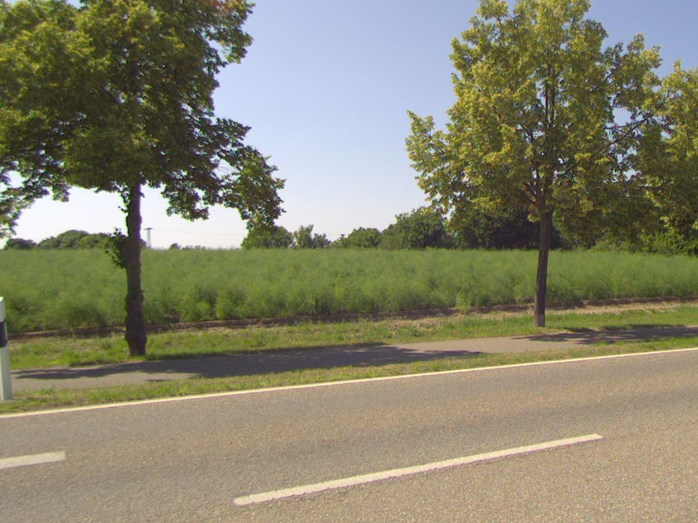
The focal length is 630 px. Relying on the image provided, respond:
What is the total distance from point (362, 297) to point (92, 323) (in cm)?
852

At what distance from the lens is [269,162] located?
1421 centimetres

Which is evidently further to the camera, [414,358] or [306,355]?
[306,355]

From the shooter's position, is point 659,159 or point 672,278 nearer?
point 659,159

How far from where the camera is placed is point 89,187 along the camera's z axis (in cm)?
1029

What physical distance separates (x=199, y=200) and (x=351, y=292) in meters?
8.19

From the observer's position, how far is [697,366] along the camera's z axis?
27.0 feet

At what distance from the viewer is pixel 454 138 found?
14192mm

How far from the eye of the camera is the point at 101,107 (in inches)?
414

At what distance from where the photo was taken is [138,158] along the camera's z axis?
9826 millimetres

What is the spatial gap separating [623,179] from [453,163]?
12.5ft

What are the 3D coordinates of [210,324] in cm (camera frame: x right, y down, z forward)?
(-413, 184, 1962)

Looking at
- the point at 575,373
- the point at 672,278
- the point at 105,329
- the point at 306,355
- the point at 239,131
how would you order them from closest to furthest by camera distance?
the point at 575,373 < the point at 306,355 < the point at 239,131 < the point at 105,329 < the point at 672,278

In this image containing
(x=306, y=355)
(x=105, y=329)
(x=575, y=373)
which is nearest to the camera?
(x=575, y=373)

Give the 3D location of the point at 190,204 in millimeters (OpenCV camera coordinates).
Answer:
(-3495, -1224, 14442)

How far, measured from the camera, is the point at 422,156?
14997 mm

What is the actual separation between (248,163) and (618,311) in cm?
1482

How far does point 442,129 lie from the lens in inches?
567

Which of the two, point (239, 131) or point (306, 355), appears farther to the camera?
point (239, 131)

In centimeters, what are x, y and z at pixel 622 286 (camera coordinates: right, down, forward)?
(1168, 103, 2598)

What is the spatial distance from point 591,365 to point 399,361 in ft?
9.10

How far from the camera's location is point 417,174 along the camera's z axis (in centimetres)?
1531

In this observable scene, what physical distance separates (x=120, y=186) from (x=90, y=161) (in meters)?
1.03
